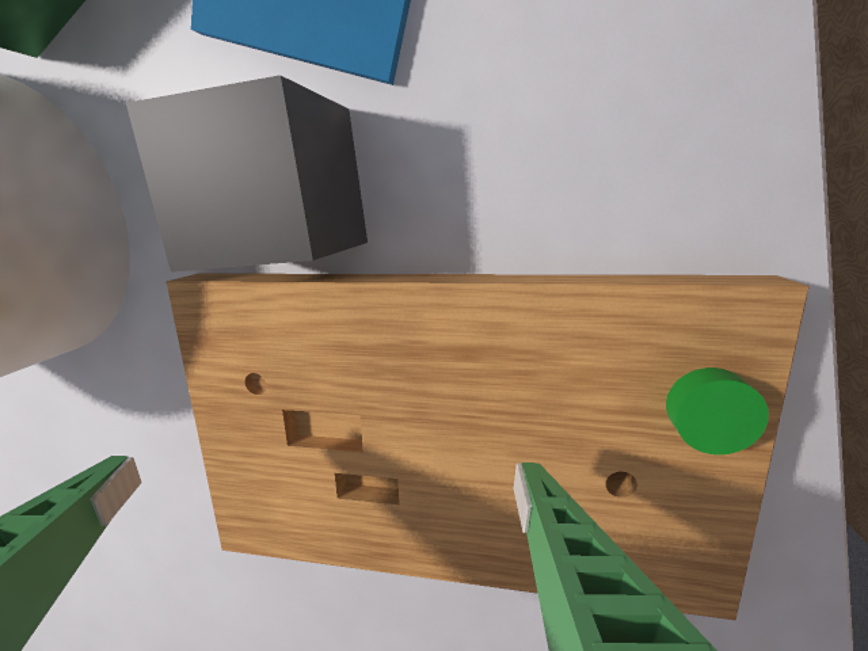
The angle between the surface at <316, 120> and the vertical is 0°.
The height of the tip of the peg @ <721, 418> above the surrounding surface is 1 centimetre.
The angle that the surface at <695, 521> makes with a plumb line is 90°.
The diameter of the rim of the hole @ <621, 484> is 1 centimetre.
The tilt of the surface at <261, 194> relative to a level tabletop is 0°.
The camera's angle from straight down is 20°.
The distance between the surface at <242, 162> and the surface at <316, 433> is 10 centimetres.
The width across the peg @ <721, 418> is 2 centimetres.
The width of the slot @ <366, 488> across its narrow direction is 1 centimetre.
